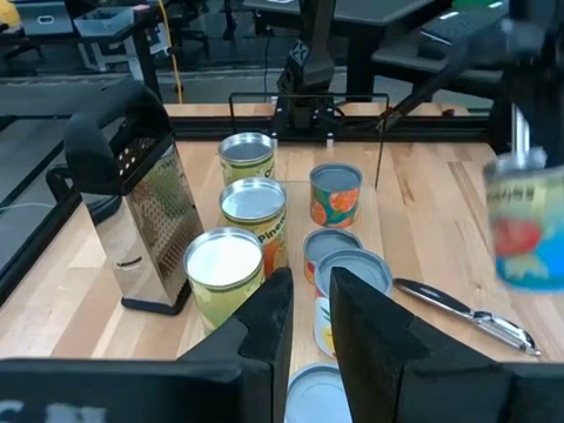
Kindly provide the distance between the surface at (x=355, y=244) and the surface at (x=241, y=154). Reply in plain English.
Roughly 0.169 m.
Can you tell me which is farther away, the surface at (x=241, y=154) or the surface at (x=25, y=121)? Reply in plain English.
That's the surface at (x=25, y=121).
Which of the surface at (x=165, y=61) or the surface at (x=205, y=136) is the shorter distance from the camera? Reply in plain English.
The surface at (x=205, y=136), it seems.
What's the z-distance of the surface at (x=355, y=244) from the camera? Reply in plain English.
I'd estimate 0.426 m.
